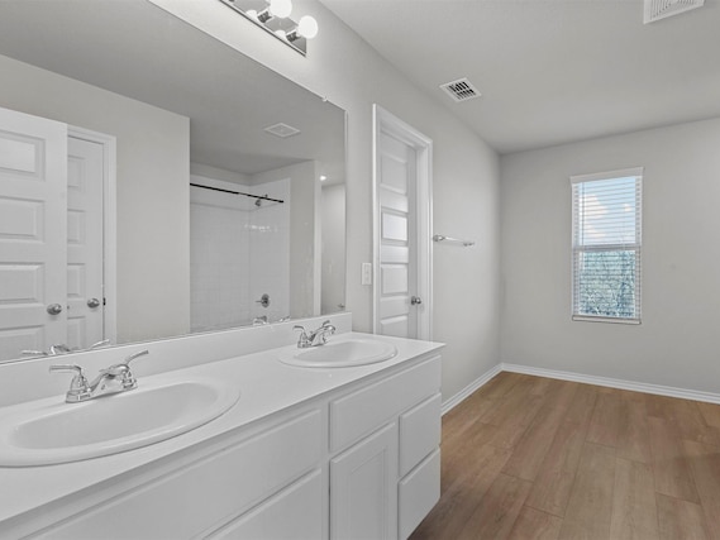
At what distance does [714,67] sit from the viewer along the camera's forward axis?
237cm

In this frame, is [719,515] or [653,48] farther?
[653,48]

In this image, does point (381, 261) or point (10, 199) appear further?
point (381, 261)

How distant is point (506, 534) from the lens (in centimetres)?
164

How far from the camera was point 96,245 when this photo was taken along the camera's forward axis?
113cm

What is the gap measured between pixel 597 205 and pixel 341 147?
2.96 meters

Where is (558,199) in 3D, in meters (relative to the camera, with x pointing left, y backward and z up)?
(-2.05, -3.84, 0.73)

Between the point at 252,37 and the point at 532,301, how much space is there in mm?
3601

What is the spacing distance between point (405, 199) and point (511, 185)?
198 cm

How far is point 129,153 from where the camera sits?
1202mm

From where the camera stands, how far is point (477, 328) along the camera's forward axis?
3605mm

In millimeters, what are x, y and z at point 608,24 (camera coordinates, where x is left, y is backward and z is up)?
(-1322, -1980, 1306)

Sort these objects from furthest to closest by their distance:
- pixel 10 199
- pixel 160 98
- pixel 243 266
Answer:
pixel 243 266 > pixel 160 98 > pixel 10 199

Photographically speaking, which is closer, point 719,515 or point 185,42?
point 185,42

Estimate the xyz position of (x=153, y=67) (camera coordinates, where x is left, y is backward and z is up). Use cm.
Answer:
(68, -128, 67)

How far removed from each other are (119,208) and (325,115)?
1090 millimetres

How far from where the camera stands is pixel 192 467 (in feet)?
2.50

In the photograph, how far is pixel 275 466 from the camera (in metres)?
0.94

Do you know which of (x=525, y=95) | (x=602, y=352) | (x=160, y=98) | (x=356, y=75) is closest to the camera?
(x=160, y=98)

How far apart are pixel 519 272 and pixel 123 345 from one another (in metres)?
3.84

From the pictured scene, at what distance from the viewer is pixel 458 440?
253 centimetres

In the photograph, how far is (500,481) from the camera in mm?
2034

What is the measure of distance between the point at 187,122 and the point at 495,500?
7.15 ft
